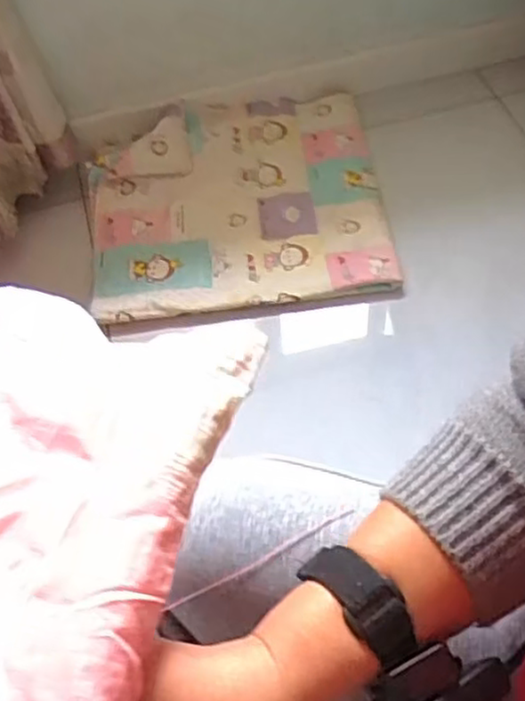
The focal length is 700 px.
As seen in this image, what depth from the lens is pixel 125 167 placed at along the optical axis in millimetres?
1225

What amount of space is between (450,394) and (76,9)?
107.6 centimetres

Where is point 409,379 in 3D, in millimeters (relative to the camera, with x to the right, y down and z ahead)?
(313, 62, 1464)

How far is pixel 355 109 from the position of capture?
51.55 inches

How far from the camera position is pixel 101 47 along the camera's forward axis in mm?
1433

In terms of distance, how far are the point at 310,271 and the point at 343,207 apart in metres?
0.16

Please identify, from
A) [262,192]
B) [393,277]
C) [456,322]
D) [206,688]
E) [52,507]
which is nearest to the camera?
[206,688]

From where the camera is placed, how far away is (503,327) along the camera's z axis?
1.42m

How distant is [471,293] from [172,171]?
24.33 inches

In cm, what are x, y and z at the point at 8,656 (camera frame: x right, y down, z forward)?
(-9.4, 11.3, 26.1)

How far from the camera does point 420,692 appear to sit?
30.1cm

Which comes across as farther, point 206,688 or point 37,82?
point 37,82

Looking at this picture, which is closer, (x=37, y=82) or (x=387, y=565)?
(x=387, y=565)

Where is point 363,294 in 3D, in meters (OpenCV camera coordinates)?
(0.156, -0.086, 1.063)

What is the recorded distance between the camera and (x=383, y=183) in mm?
1199

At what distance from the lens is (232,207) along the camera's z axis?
1181 mm

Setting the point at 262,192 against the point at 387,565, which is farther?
the point at 262,192

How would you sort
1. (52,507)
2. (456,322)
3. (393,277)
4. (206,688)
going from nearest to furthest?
(206,688) → (52,507) → (393,277) → (456,322)

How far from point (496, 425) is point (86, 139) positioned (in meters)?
1.11

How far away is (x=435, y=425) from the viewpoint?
1520mm

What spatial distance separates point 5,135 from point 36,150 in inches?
2.39

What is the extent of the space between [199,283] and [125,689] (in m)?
0.88

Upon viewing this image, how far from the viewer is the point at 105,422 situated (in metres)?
0.34
